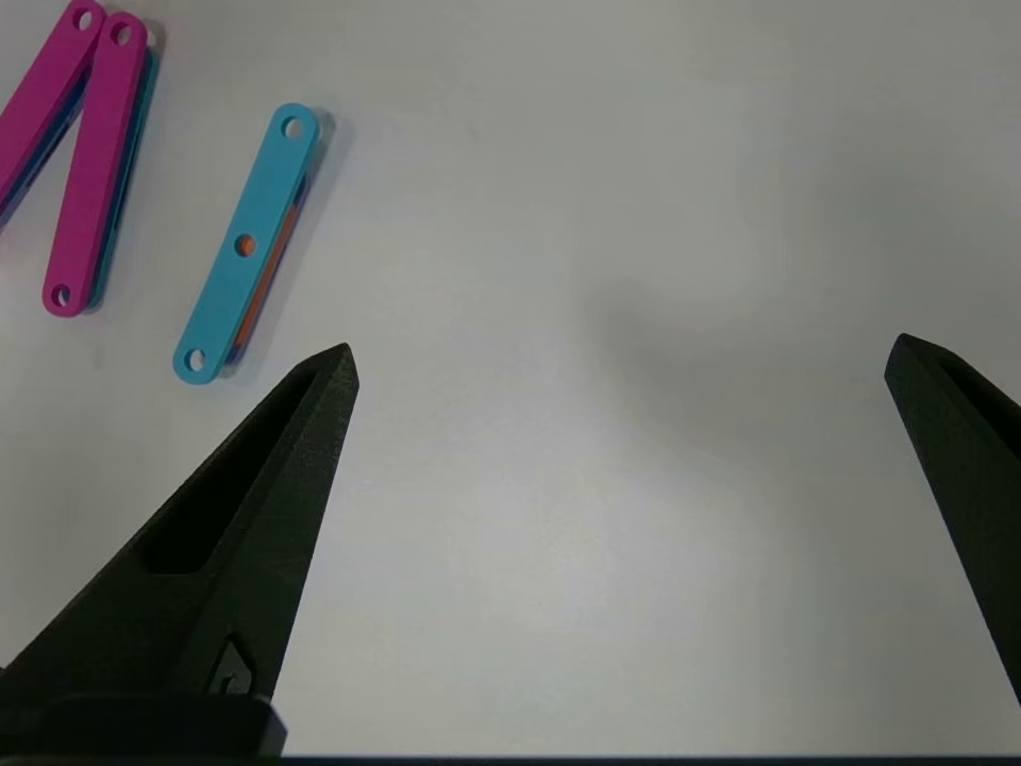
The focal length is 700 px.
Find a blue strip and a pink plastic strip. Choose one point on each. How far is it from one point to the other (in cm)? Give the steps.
Blue strip: at (287, 152), depth ~ 27.1 cm
Pink plastic strip: at (60, 65), depth ~ 29.0 cm
Offset across the image ~ 11.3 cm
Depth offset = 29.0 - 27.1 = 1.9 cm
Straight-line distance = sqrt(offset across the image**2 + depth offset**2) = sqrt(11.3**2 + 1.9**2) = 11.5 cm
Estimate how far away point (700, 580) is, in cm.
25.2
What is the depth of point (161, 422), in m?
0.29
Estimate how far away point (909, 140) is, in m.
0.24
